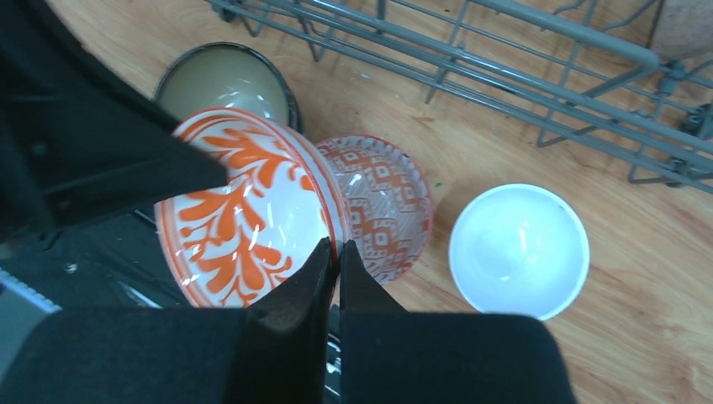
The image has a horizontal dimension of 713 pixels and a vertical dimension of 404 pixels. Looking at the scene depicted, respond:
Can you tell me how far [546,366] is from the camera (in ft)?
0.104

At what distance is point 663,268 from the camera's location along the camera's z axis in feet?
1.157

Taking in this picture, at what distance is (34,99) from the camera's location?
12.5 cm

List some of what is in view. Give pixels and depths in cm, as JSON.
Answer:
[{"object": "plain white bowl", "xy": [518, 248], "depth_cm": 33.8}]

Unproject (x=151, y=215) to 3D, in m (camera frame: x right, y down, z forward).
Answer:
(-0.208, 0.016, 0.372)

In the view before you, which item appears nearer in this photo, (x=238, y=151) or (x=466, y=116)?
(x=238, y=151)

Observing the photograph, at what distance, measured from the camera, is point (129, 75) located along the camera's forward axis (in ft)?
1.229

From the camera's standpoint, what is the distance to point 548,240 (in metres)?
0.325

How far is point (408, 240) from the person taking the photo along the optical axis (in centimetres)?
25.2

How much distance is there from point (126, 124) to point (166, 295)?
0.267 meters

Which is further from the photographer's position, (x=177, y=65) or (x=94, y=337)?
(x=177, y=65)

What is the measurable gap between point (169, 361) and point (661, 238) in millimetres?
455

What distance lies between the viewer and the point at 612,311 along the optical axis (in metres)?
0.353

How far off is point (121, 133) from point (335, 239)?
103mm

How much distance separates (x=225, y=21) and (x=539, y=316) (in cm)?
40.6

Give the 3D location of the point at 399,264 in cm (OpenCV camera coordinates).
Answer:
(3.3, 4.5, 25.5)

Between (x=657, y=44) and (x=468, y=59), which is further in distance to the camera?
(x=657, y=44)

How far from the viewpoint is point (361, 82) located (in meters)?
0.367
